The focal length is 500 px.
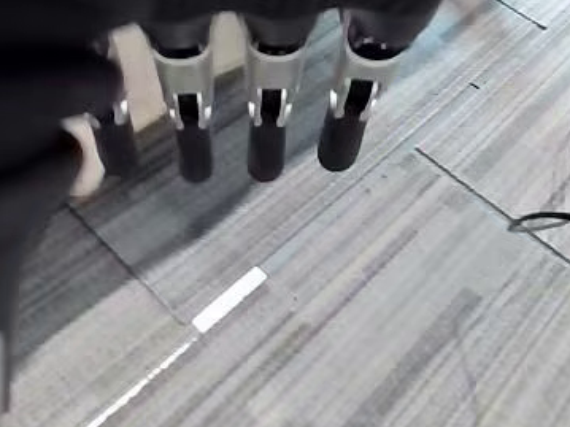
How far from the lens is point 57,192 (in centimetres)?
6.9

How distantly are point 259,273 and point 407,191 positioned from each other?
0.949 feet

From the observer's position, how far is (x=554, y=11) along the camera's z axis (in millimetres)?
1154

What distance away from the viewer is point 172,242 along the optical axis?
69.3 cm

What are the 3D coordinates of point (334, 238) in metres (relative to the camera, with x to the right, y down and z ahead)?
(0.073, 0.039, 0.745)

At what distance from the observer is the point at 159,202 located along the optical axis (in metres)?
0.726

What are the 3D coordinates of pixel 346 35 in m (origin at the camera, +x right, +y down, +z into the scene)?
(0.015, -0.042, 0.129)

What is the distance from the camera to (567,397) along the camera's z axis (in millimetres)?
665

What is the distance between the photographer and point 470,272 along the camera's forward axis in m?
0.752

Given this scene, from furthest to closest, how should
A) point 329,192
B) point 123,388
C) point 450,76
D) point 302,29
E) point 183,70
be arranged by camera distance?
point 450,76, point 329,192, point 123,388, point 183,70, point 302,29

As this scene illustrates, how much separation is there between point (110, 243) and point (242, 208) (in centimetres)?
19.6

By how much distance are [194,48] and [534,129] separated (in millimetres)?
928

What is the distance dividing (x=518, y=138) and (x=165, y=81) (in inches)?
34.86

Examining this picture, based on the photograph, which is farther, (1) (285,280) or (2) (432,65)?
(2) (432,65)

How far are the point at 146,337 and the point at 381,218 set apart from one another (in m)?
0.396

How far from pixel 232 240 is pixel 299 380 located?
220 millimetres

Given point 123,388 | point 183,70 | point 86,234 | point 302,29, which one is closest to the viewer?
point 302,29

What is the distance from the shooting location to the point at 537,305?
739mm

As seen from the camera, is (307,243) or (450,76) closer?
(307,243)

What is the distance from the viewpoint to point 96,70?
0.221 ft

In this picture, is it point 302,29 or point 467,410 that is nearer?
point 302,29

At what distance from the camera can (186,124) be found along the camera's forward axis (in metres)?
0.187

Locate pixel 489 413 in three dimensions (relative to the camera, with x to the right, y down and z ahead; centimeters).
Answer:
(26.8, 26.2, 63.4)
